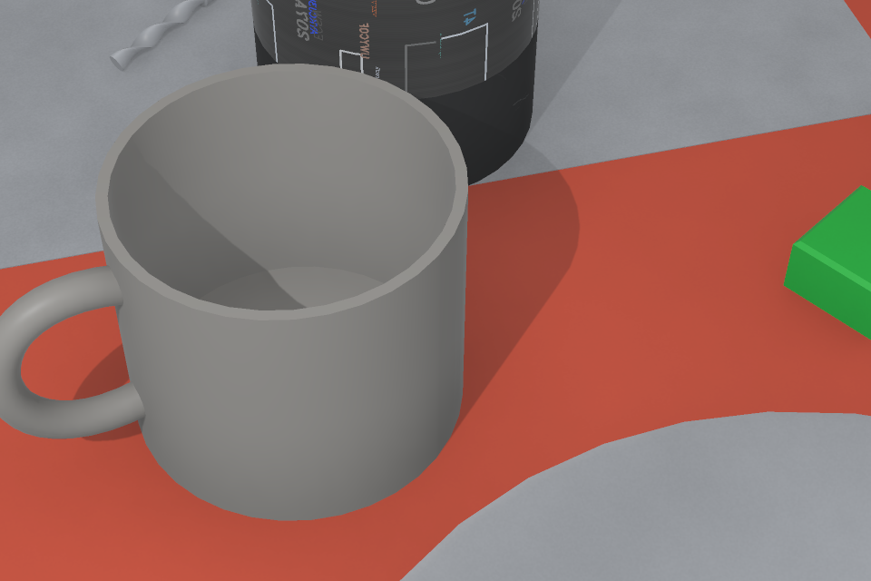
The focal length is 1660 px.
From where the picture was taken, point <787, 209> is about 50.9 centimeters away.
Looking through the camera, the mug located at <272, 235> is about 47.5 centimeters away.
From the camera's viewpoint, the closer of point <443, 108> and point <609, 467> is point <609, 467>.
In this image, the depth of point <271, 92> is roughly 43.7 centimeters.
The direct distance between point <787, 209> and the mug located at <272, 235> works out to 15.9 centimeters.
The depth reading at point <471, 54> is 47.7 centimeters.
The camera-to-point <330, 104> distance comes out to 43.9 centimeters.
